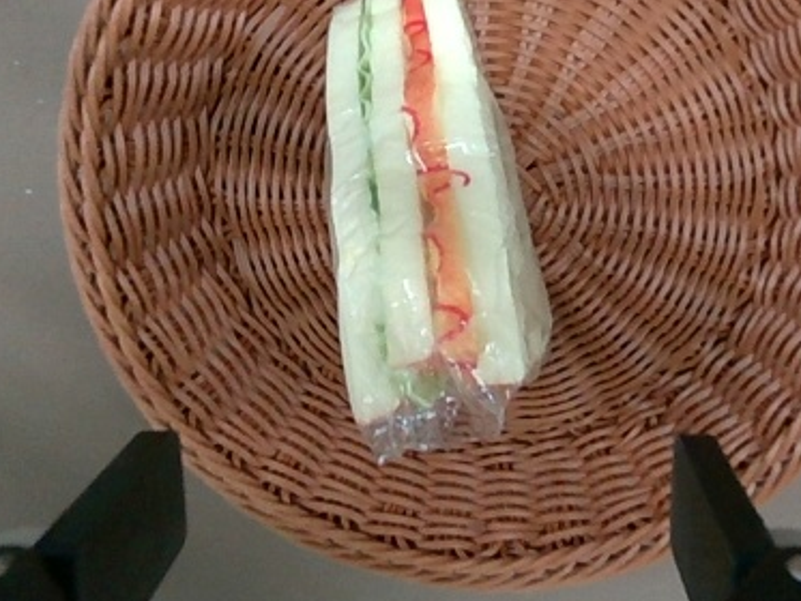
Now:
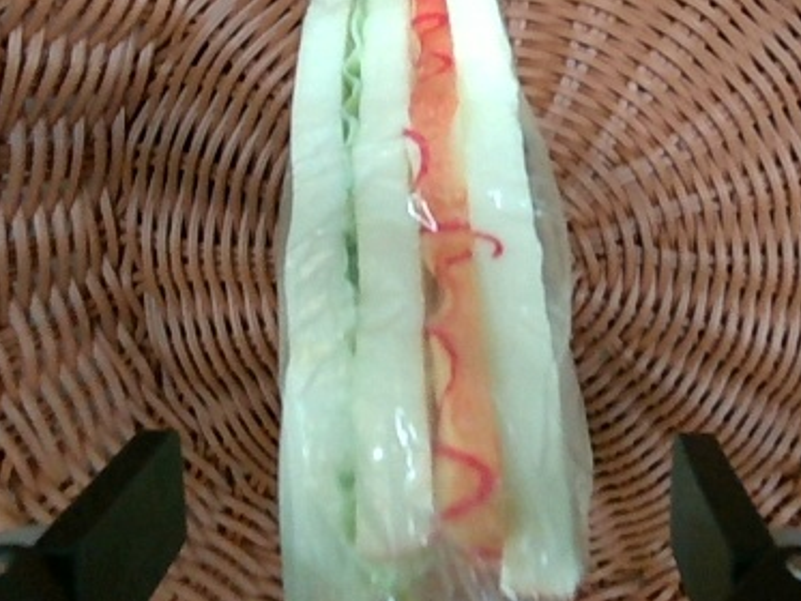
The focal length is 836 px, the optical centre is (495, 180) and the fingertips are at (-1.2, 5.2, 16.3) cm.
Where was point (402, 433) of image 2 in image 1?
[409, 292]
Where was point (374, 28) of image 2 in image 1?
[377, 36]
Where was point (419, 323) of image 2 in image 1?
[418, 229]
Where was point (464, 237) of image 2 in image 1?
[445, 174]
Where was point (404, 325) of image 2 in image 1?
[408, 230]
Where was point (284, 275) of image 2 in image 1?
[331, 210]
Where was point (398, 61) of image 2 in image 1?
[395, 58]
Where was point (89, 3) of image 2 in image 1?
[177, 35]
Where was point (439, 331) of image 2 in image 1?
[432, 235]
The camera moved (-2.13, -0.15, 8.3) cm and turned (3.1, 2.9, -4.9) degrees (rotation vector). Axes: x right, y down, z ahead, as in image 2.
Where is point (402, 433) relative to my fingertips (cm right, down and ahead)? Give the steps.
Same point in image 1: (409, 292)
Lens distortion: small
Corrected for the turn = (409, 292) rotated by (-3.1, -2.9, 4.9) degrees = (354, 330)
Parallax in y = 330 − 433 = -103 px
Pixels from centre = 330 − 180 = 150 px
Depth = (focal length × move down − pixels from centre × move ahead) / parallax = (836 × (-0.15) − 150 × 8.3) / (-103) = (-125.4 − 1245) / (-103) = -1370.4 / (-103) = 13.3 cm
Right of the camera = (x − centre x) × depth / focal length = (402 − 495) × 13.3 / 836 = -1.5 cm
Down from the camera = (y − centre y) × depth / focal length = (433 − 180) × 13.3 / 836 = 4.0 cm
Offset = (right, down, depth) − fingertips = (-1.5, 4.0, 13.3) − (-1.2, 5.2, 16.3) = (-0.3, -1.2, -3.0) cm
Is that point where the fingertips would close? maybe
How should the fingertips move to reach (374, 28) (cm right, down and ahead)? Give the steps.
Same point in image 1: (377, 36)
Lens distortion: small
Corrected for the turn = (377, 36) rotated by (-3.1, -2.9, 4.9) degrees = (346, 70)
Parallax in y = 70 − 28 = 42 px
Pixels from centre = 70 − 180 = -110 px
Depth = (focal length × move down − pixels from centre × move ahead) / parallax = (836 × (-0.15) − (-110) × 8.3) / 42 = (-125.4 − (-913)) / 42 = 787.6 / 42 = 18.8 cm
Right of the camera = (x − centre x) × depth / focal length = (374 − 495) × 18.8 / 836 = -2.7 cm
Down from the camera = (y − centre y) × depth / focal length = (28 − 180) × 18.8 / 836 = -3.4 cm
Offset = (right, down, depth) − fingertips = (-2.7, -3.4, 18.8) − (-1.2, 5.2, 16.3) = (-1.5, -8.6, 2.5) cm
Is that point where the fingertips would close? no
